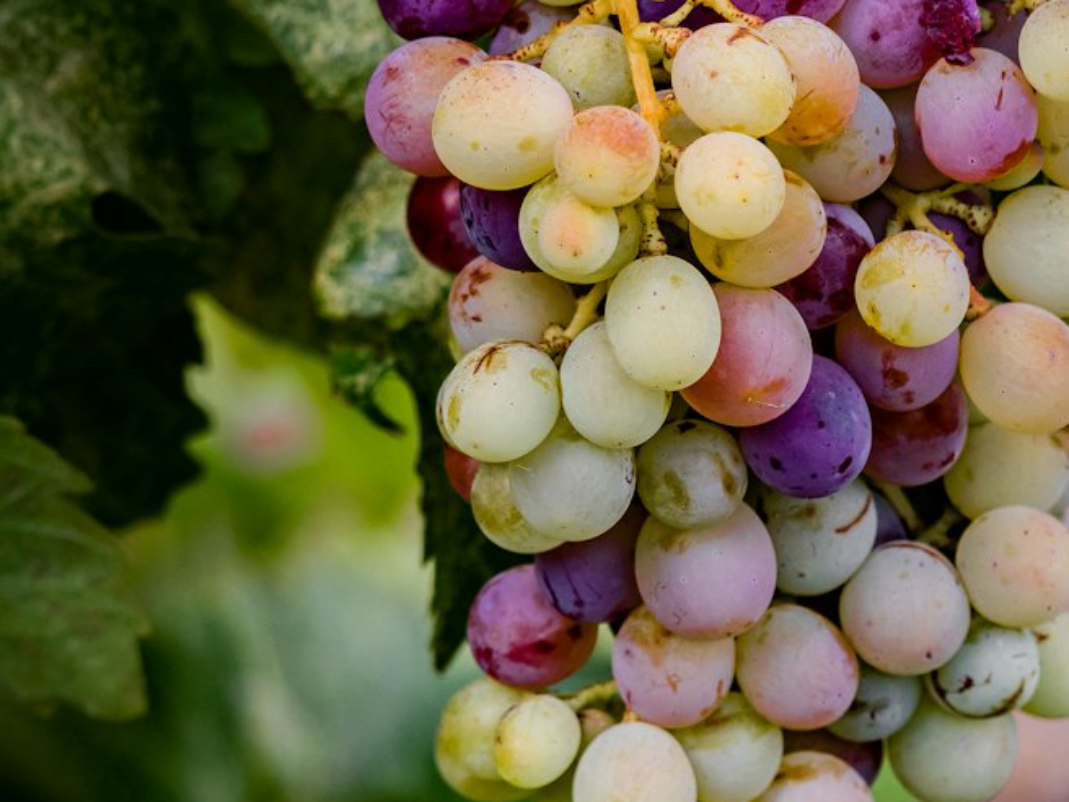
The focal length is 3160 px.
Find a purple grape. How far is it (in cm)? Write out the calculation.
Position in the image: (813, 436)
Endpoints: (766, 486), (857, 387)
Span in the image = sqrt((857 - 766)^2 + (486 - 387)^2) = 134 px
Real span ≈ 1.7 cm
Depth = focal length * real span / span in the image = 3160 * 1.7 / 134 = 40.1 cm
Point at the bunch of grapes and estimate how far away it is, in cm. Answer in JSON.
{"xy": [760, 393], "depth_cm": 37.6}
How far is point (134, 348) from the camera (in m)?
0.516
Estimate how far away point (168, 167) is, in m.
0.510
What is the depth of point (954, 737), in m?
0.421
